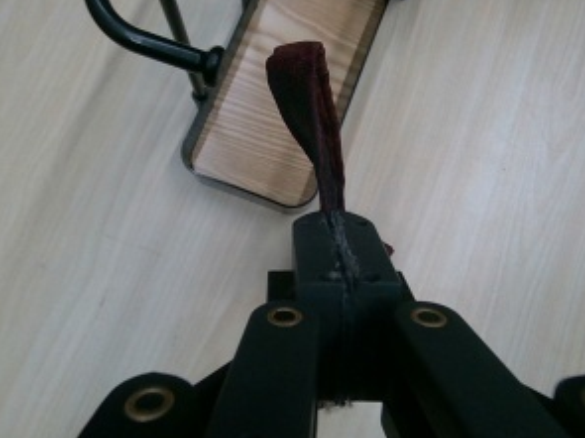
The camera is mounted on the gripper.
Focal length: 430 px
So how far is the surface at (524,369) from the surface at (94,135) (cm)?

That's roughly 35.9 cm.

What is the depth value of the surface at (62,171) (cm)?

That's 32.4 cm.

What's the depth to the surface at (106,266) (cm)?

That's 31.2 cm.

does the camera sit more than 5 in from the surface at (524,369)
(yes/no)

Yes

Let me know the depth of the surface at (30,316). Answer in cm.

Around 30.7 cm.

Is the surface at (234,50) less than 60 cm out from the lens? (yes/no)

Yes

